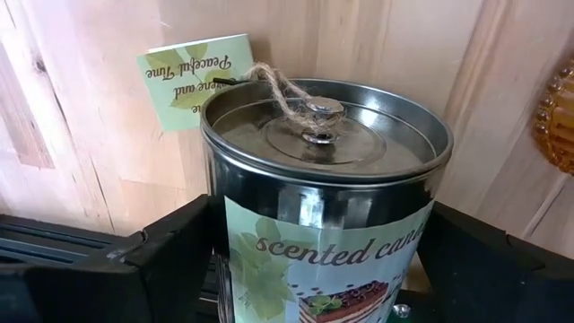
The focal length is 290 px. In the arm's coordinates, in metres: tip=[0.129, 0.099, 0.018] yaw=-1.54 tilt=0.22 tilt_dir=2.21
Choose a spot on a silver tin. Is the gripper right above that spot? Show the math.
Silver tin: at (361, 179)
Going straight down, the gripper lands at: (316, 214)
Gap right in the image: about 0.012 m
Gap up in the image: about 0.035 m
Image right, in the arm's axes = (cos(yaw), sin(yaw)) = (cos(-1.54), sin(-1.54)) = (0.031, -1.000)
Image up, in the arm's axes = (-sin(yaw), cos(yaw)) = (1.000, 0.031)
Move = gap right * image right + gap up * image up = 0.012 * (0.031, -1.000) + 0.035 * (1.000, 0.031) = (0.035, -0.011) m
Goal = tip + move = (0.129, 0.099) + (0.035, -0.011) = (0.164, 0.088) m
Length of the move = sqrt(0.035^2 + (-0.011)^2) = 0.037 m
Lined up (within 0.02 m)? 0.037 >= 0.02, so no
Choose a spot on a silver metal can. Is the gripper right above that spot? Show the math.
Silver metal can: at (321, 197)
Going straight down, the gripper lands at: (316, 214)
Gap right in the image: about 0.004 m
Gap up in the image: about 0.029 m
Image right, in the arm's axes = (cos(yaw), sin(yaw)) = (cos(-1.54), sin(-1.54)) = (0.031, -1.000)
Image up, in the arm's axes = (-sin(yaw), cos(yaw)) = (1.000, 0.031)
Move = gap right * image right + gap up * image up = 0.004 * (0.031, -1.000) + 0.029 * (1.000, 0.031) = (0.029, -0.003) m
Goal = tip + move = (0.129, 0.099) + (0.029, -0.003) = (0.158, 0.096) m
Length of the move = sqrt(0.029^2 + (-0.003)^2) = 0.029 m
Lined up (within 0.02 m)? 0.029 >= 0.02, so no
